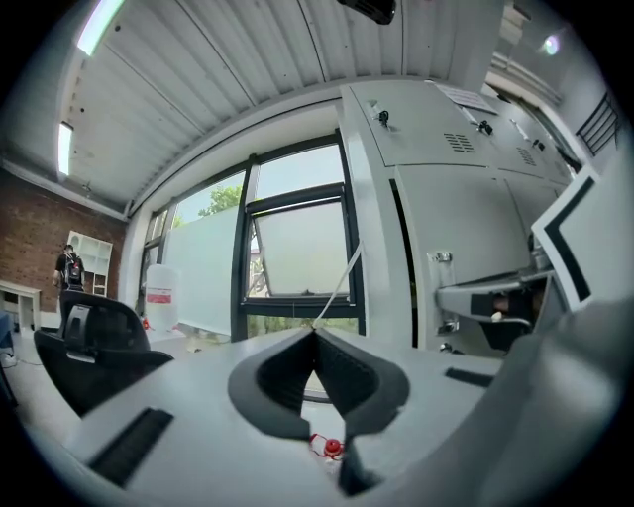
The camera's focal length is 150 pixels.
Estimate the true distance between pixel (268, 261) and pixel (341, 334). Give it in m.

about 1.254 metres

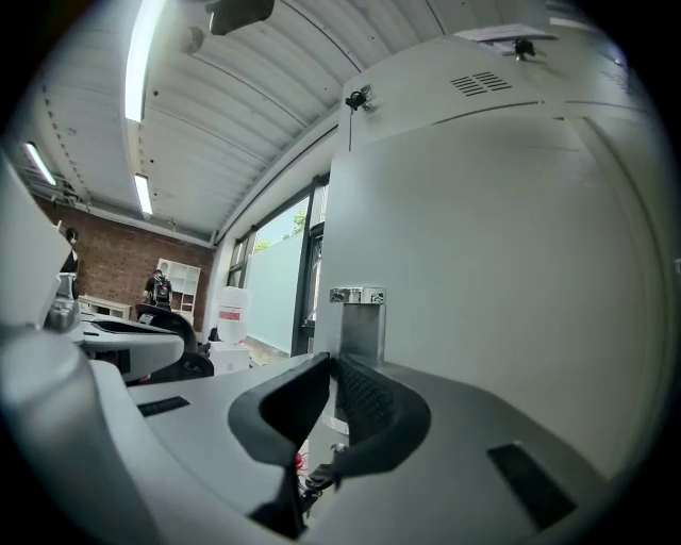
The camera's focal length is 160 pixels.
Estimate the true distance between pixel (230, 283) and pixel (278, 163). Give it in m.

about 2.497 metres

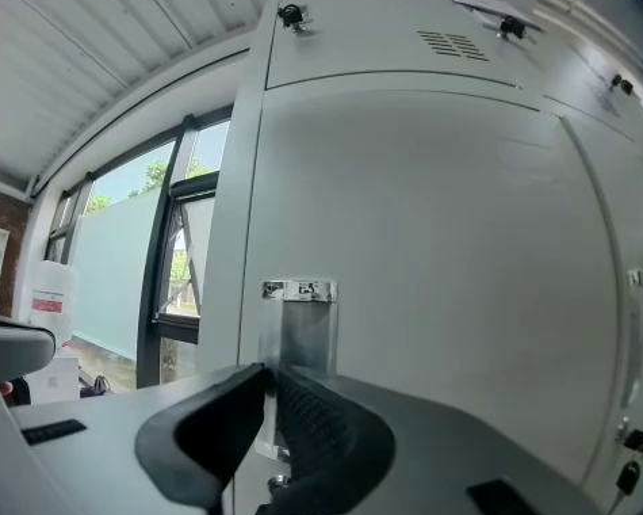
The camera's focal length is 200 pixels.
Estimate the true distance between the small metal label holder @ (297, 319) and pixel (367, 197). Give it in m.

about 0.080 metres

